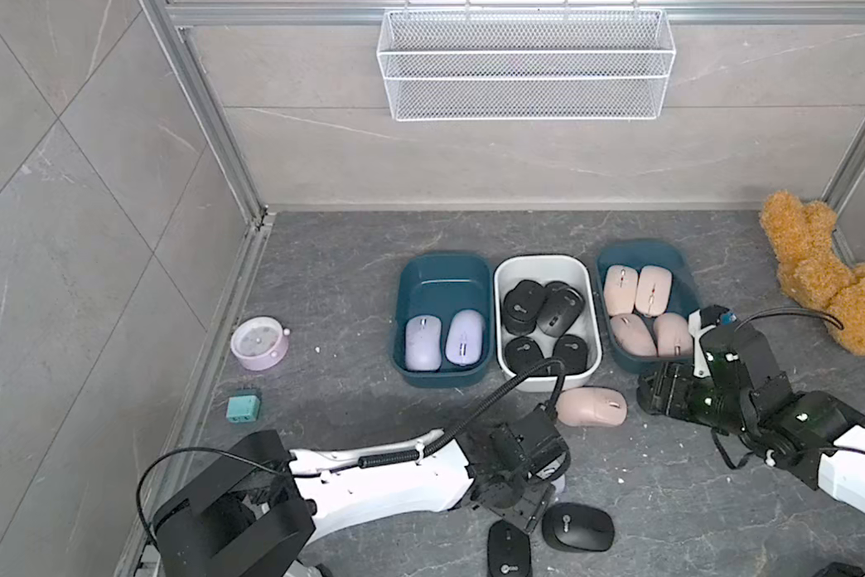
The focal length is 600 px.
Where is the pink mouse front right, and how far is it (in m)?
(628, 330), 1.004 m
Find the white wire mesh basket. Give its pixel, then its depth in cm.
(439, 71), 90.2 cm
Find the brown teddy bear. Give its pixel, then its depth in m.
(861, 307), 0.964 m
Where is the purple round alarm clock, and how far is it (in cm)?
(260, 343), 100.4 cm
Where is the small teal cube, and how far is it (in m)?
(239, 409), 0.935 m
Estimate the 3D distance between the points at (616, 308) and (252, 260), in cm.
71.3
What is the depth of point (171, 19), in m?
0.93
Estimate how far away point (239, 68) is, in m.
1.02
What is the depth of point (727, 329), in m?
0.66
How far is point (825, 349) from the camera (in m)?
1.03
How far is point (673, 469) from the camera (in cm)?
89.4
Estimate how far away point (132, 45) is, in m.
0.88
